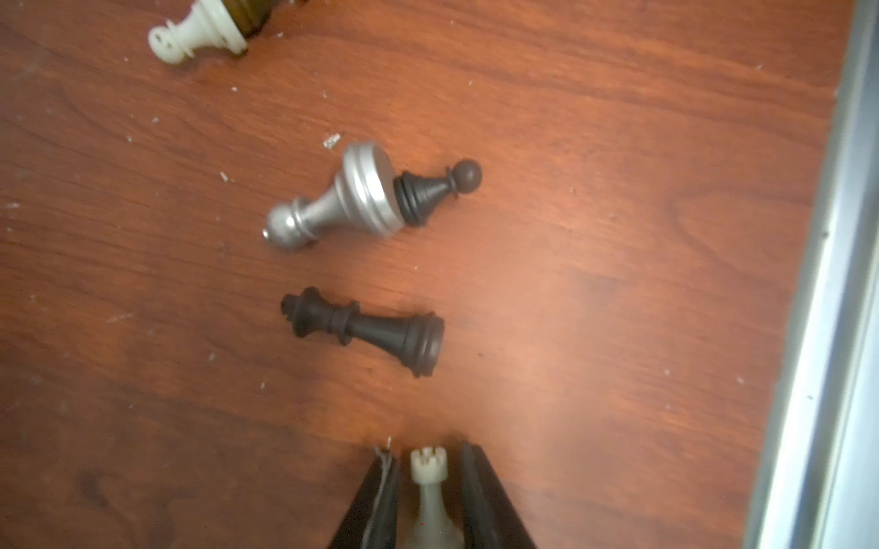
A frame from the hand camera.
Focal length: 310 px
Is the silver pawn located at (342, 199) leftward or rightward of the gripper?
left
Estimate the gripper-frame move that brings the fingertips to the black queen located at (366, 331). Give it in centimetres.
2.0 centimetres left, then 3.5 centimetres up, then 1.1 centimetres forward
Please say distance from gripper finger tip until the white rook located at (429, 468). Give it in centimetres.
approx. 0.5 centimetres
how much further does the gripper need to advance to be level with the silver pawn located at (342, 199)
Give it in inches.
approx. 0.8 inches
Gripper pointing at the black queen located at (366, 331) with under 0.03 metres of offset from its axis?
no
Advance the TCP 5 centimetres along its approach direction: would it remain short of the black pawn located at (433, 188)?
no
